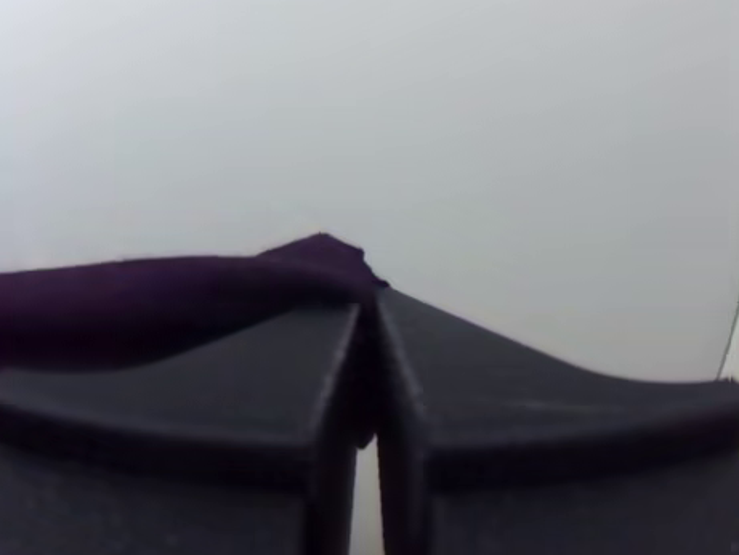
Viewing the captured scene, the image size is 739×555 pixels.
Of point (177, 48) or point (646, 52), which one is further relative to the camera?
point (646, 52)

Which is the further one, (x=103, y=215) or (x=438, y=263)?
(x=438, y=263)

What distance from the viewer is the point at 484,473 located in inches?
1.65

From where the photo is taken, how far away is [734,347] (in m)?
0.70

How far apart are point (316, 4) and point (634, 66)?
36.1 centimetres

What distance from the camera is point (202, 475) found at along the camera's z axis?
0.137 ft

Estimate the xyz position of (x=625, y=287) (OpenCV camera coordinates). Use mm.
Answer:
(314, 24, 632)

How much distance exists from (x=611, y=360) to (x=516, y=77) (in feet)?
1.26

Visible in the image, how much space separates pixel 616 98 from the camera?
0.55m

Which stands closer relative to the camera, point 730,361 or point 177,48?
point 177,48

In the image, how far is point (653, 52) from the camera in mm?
536

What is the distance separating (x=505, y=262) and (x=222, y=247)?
0.30m

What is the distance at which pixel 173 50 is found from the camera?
460 millimetres

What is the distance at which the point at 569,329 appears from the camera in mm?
634

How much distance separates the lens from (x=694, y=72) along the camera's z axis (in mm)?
553

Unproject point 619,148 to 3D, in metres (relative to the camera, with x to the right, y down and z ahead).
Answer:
(0.285, -0.136, 0.568)

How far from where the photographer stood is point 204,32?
0.46 m

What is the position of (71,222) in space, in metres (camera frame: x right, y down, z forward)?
(-0.302, -0.043, 0.500)

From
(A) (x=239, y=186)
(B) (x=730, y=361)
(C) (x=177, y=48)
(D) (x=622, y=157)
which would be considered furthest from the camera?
(B) (x=730, y=361)

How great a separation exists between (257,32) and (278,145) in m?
0.11

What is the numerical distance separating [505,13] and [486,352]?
0.53m

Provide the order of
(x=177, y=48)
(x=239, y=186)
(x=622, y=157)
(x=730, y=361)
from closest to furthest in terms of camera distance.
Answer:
1. (x=177, y=48)
2. (x=239, y=186)
3. (x=622, y=157)
4. (x=730, y=361)

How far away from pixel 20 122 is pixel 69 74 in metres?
0.08
